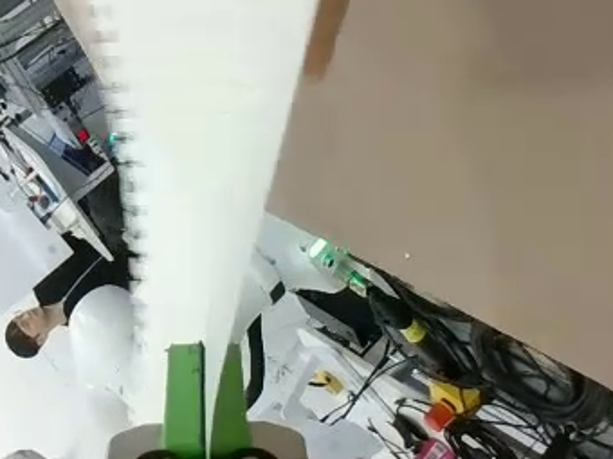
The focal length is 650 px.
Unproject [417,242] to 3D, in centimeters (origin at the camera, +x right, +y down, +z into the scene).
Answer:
(8.6, 1.0, 50.4)

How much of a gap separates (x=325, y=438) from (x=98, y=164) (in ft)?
6.055

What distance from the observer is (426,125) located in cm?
39.2

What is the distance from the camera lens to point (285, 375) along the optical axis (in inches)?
53.34

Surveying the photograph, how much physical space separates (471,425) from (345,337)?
0.879 feet

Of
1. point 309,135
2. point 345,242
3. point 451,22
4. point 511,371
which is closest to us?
point 451,22

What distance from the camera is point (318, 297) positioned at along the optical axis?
113.6 cm

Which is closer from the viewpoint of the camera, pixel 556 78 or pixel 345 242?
pixel 556 78

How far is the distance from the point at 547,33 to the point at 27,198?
2.399 m

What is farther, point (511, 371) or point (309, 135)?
point (511, 371)

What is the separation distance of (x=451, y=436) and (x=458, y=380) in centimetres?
13.8

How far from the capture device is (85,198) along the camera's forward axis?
2401mm

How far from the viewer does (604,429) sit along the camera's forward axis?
2.420ft

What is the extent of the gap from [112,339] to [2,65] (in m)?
1.609

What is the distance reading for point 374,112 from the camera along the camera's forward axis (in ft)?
1.394

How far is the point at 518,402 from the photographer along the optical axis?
0.855 meters

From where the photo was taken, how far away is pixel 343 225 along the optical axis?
0.587 meters

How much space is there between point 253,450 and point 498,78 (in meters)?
0.262

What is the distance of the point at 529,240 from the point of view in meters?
0.396

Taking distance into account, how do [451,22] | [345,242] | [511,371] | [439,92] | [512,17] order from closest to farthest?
[512,17]
[451,22]
[439,92]
[345,242]
[511,371]

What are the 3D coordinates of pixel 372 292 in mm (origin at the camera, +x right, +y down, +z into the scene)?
(84, 80, 828)

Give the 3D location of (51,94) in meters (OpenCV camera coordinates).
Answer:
(-0.963, -0.517, 2.324)
